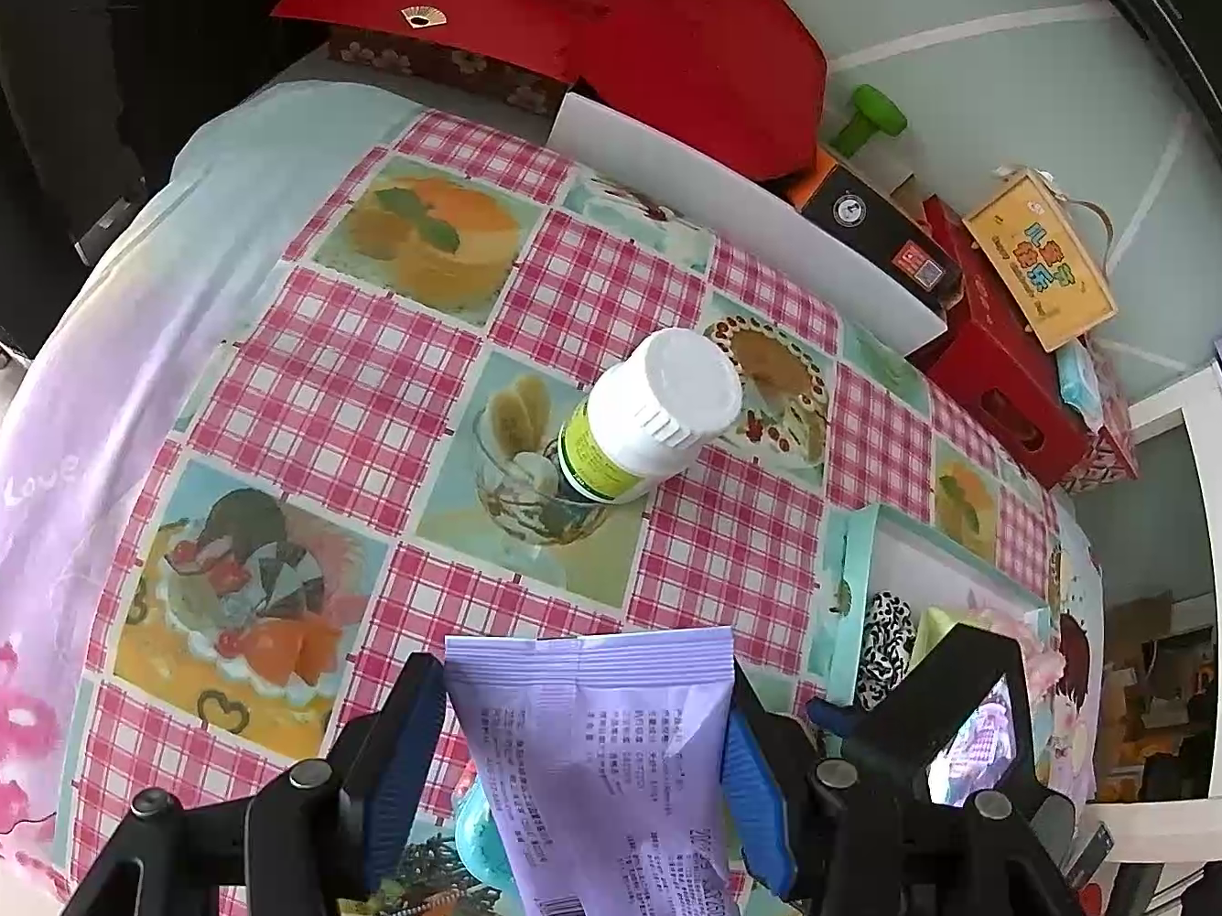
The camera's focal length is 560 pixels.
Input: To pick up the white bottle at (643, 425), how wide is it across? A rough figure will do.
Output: Just about 5 centimetres.
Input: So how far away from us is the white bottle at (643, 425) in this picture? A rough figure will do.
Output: Roughly 23 centimetres from the viewpoint.
